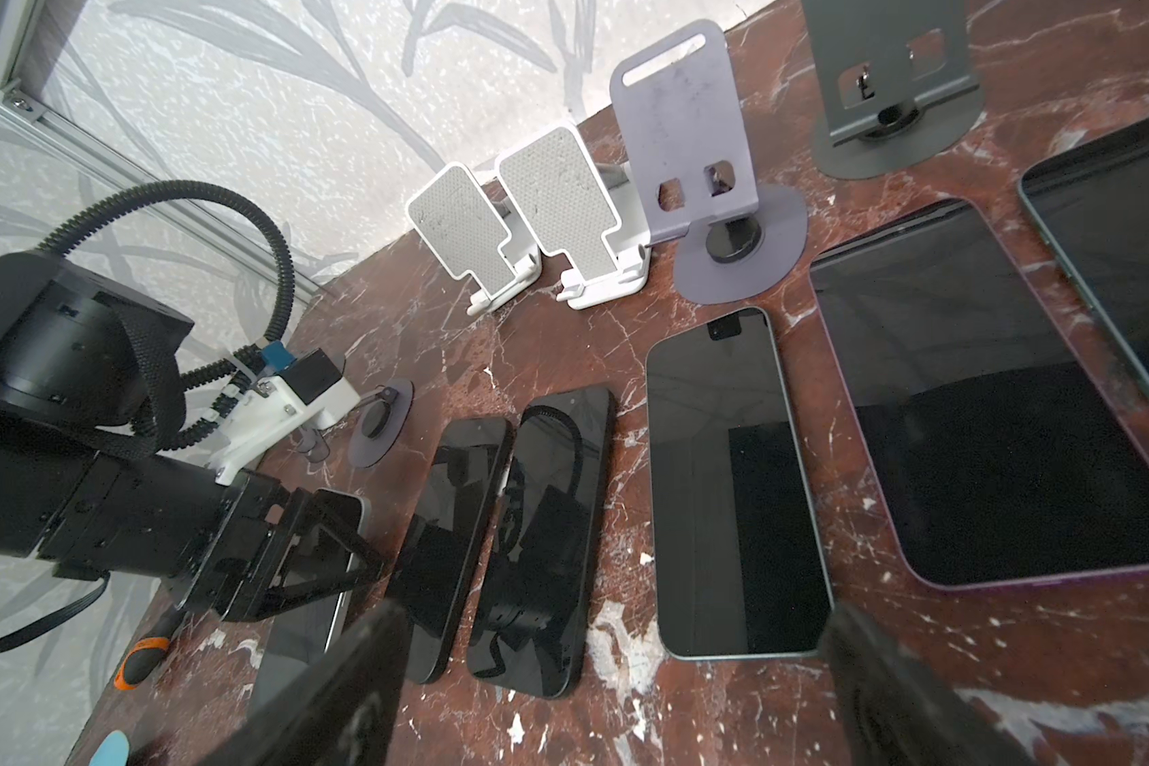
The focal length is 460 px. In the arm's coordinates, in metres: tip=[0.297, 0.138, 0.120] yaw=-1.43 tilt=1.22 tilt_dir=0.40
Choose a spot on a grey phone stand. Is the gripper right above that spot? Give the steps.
Grey phone stand: at (882, 1)
Going straight down, the gripper lands at: (777, 677)
Error right in the image ≈ 0.123 m
Error up in the image ≈ 0.220 m
Image right, in the arm's axes = (cos(yaw), sin(yaw)) = (cos(-1.43), sin(-1.43)) = (0.140, -0.990)
Image up, in the arm's axes = (-sin(yaw), cos(yaw)) = (0.990, 0.140)
Move = error right × image right + error up × image up = 0.123 × (0.140, -0.990) + 0.220 × (0.990, 0.140) = (0.235, -0.091) m
Target = tip + move = (0.297, 0.138) + (0.235, -0.091) = (0.532, 0.047) m
Length of the move = √(0.235² + (-0.091)²) = 0.252 m
Lined up (within 0.02 m)? 0.252 ≥ 0.02, so no
